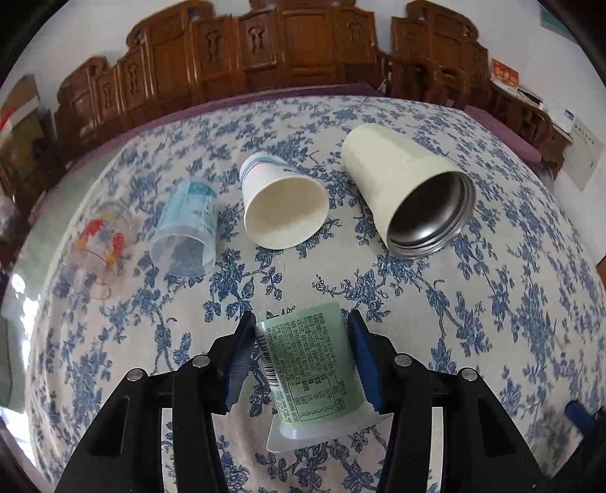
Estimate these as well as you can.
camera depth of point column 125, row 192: 29.6 centimetres
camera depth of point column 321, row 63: 83.3 centimetres
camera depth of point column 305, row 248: 20.7 centimetres
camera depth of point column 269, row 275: 19.3 centimetres
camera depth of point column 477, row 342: 14.4 centimetres
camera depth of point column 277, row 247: 20.3 centimetres
